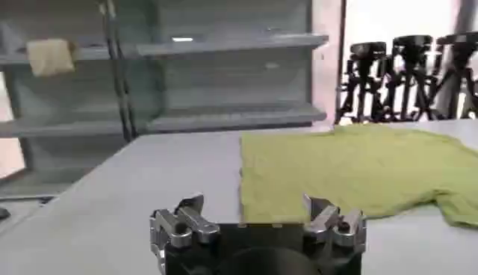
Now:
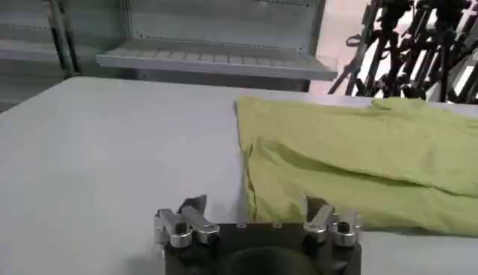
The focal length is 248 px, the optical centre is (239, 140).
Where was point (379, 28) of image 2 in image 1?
[358, 75]
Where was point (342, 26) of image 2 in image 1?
[329, 78]
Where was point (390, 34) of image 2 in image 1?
[368, 79]
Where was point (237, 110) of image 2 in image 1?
[242, 142]
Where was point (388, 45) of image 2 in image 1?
[367, 87]
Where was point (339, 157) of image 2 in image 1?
[298, 156]
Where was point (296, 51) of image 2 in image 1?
[295, 102]
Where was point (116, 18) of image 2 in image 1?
[157, 96]
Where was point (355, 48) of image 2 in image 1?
[345, 93]
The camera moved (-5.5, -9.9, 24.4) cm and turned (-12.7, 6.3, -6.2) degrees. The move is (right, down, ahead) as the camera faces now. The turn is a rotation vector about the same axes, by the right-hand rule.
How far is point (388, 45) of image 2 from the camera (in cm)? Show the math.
Match in image 1: (367, 87)
Lens distortion: small
Corrected for the turn = (367, 87) rotated by (12.7, -6.3, 6.2) degrees = (349, 44)
Shift in x = 349 - 388 = -39 px
Pixels from centre = 349 - 239 = 110 px
Depth = (focal length · move right - pixels from centre · move ahead) / shift = (248 · (-5.5) - 110 · 24.4) / (-39) = (-1364 - 2684) / (-39) = -4048 / (-39) = 103.8 cm
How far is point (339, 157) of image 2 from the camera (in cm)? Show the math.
Match in image 1: (298, 156)
Lens distortion: small
Corrected for the turn = (298, 156) rotated by (12.7, -6.3, 6.2) degrees = (271, 106)
Shift in x = 271 - 339 = -68 px
Pixels from centre = 271 - 239 = 32 px
Depth = (focal length · move right - pixels from centre · move ahead) / shift = (248 · (-5.5) - 32 · 24.4) / (-68) = (-1364 - 780.8) / (-68) = -2144.8 / (-68) = 31.5 cm
